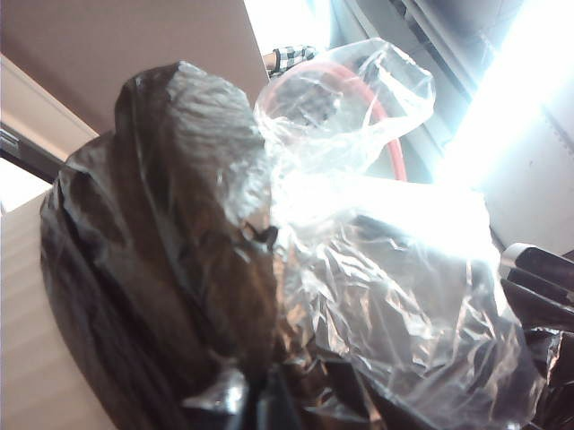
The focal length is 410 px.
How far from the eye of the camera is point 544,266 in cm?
33.7

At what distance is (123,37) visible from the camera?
1.806 feet

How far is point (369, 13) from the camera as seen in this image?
17.630 feet

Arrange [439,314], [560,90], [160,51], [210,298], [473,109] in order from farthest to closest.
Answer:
[473,109] → [560,90] → [160,51] → [439,314] → [210,298]

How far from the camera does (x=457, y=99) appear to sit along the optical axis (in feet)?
15.401

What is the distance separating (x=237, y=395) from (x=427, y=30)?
5.229m

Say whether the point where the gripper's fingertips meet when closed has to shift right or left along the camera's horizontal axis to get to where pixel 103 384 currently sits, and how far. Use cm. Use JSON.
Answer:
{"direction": "left", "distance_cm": 4.3}

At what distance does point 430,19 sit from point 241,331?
5.042 m

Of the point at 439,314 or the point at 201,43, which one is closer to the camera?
the point at 439,314

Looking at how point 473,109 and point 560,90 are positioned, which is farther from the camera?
point 473,109

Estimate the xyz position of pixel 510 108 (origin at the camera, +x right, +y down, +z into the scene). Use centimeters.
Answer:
(149.6, -74.6, 283.6)

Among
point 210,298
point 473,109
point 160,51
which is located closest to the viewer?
point 210,298

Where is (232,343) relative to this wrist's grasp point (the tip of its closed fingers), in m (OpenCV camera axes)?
(-0.006, -0.007, 0.003)

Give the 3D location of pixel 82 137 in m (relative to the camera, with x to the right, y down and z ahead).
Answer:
(-0.330, -0.122, 0.635)

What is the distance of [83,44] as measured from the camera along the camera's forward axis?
537mm

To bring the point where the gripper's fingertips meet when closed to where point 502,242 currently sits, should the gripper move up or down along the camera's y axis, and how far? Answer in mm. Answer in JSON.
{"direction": "down", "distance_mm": 222}

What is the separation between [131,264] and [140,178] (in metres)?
0.023

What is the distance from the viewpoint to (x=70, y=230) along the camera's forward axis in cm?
11.4

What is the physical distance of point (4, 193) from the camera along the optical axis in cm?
45.0

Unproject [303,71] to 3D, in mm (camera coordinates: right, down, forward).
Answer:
(4, -70, 197)

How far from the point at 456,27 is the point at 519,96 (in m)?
2.072

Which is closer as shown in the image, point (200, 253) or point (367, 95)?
point (200, 253)

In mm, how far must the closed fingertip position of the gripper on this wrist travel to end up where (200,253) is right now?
33

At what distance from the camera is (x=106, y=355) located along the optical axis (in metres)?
0.112

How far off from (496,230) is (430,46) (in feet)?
7.822

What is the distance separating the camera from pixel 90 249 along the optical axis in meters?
0.113

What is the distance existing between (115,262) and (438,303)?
0.127m
